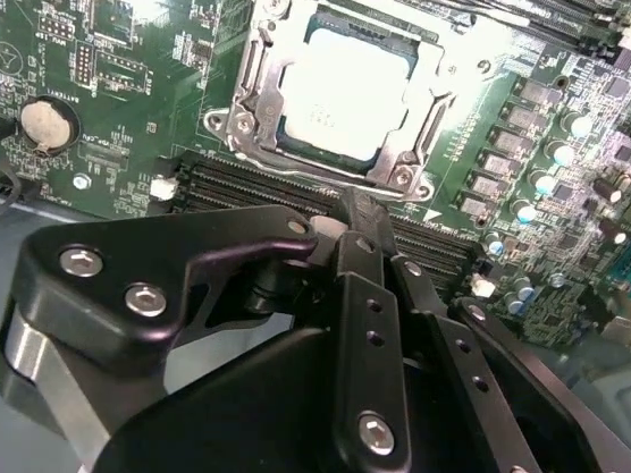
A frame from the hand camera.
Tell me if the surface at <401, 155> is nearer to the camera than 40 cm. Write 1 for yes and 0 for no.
1
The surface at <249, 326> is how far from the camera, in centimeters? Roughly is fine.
Its depth is about 11 cm.
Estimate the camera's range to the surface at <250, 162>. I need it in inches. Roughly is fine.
Around 8 in.
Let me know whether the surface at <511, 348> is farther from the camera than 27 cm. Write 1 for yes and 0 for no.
0
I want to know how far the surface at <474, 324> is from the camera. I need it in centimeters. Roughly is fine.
I'd estimate 11 cm.
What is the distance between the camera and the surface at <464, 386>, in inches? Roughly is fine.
The surface at <464, 386> sits about 3 in away.
